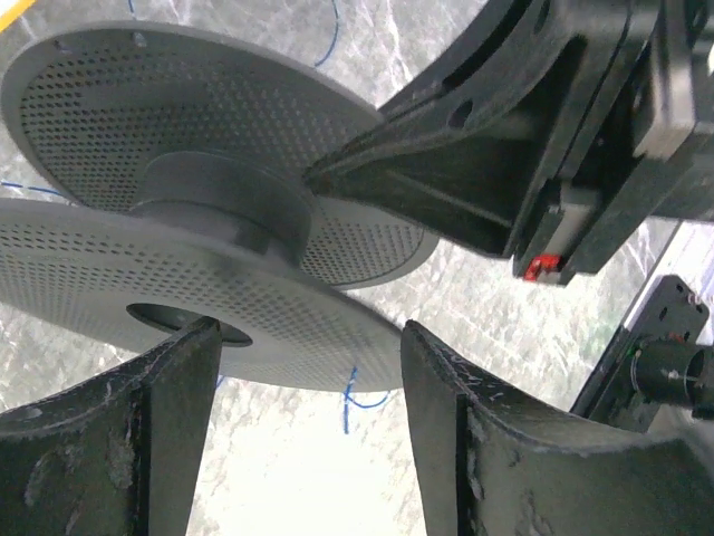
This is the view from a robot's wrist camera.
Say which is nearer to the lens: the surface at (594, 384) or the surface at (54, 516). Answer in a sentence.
The closer one is the surface at (54, 516).
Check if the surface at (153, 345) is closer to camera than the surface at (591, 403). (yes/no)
Yes.
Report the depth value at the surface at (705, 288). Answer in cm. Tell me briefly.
54.5 cm.
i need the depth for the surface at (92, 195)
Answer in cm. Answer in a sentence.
I'd say 22.7 cm.
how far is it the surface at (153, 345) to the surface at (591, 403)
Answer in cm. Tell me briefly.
Roughly 42.4 cm.
